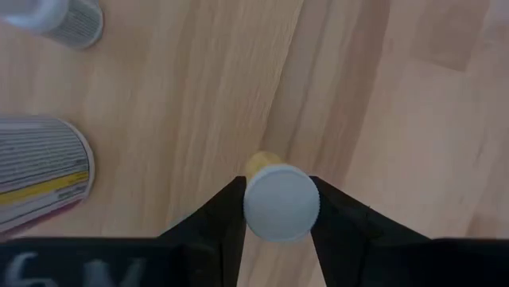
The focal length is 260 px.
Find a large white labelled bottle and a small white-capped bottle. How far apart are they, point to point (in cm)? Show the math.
Large white labelled bottle: pixel (40, 171), depth ≈ 12.9 cm
Small white-capped bottle: pixel (280, 202), depth ≈ 8.5 cm
Difference across the image ≈ 11.8 cm
Depth difference = 12.9 - 8.5 = 4.4 cm
Distance = √(difference across the image² + depth difference²) = √(11.8² + 4.4²) = 12.6 cm
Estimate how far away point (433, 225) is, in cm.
20.8
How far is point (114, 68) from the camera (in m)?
0.157
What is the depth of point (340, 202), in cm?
8.0
